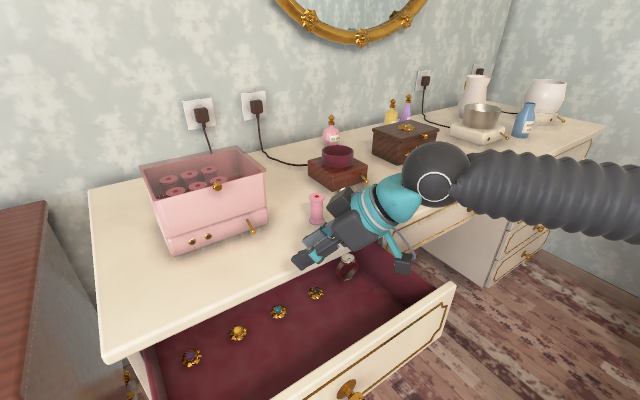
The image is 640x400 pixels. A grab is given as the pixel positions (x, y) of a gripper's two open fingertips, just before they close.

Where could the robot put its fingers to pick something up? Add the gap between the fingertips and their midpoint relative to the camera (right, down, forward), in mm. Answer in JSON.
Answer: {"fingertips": [[191, 369], [192, 346]], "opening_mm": 48, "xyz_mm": [-235, 289, 571]}

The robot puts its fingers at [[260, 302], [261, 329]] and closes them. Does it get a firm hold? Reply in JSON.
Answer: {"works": false, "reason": "misses"}

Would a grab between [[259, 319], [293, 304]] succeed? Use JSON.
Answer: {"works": false, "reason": "slips"}

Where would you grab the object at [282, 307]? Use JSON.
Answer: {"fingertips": [[265, 313], [291, 309]]}

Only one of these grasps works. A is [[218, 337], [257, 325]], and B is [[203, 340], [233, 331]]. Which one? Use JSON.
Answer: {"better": "A", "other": "finger_hits_object"}

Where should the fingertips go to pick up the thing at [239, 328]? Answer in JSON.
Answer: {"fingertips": [[223, 337], [252, 327]]}

